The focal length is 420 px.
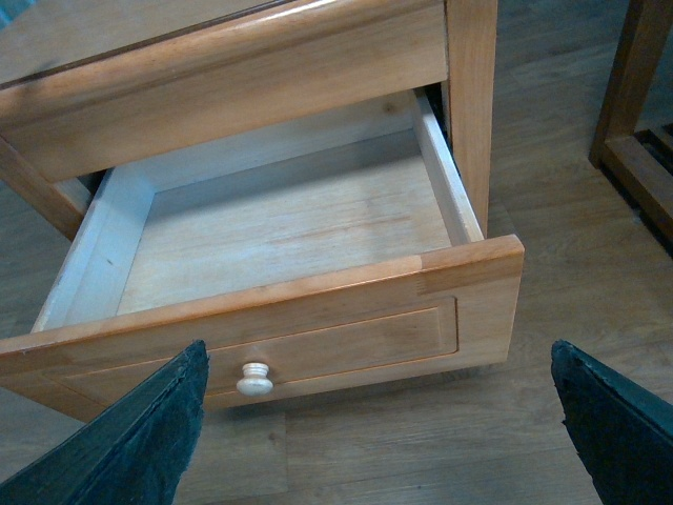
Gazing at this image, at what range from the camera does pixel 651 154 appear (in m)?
0.729

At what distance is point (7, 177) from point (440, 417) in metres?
0.577

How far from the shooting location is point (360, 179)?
1.463ft

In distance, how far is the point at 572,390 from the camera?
89 mm

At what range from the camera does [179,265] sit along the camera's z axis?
1.422ft

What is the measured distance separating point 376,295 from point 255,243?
0.219 metres

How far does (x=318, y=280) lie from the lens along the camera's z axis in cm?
23.9

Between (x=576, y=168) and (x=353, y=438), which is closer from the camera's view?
(x=353, y=438)

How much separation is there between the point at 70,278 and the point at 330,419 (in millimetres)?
409

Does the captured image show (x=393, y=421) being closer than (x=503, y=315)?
No

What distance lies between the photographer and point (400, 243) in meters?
0.379

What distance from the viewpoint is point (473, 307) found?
0.258 metres

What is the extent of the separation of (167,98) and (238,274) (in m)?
0.167

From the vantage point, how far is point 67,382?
30.5cm

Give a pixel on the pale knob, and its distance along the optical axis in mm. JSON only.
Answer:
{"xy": [255, 380], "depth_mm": 282}

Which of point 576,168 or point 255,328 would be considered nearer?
point 255,328

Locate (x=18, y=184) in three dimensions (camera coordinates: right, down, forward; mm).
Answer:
(-304, -69, 395)

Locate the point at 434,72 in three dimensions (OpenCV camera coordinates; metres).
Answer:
(0.079, -0.151, 0.340)
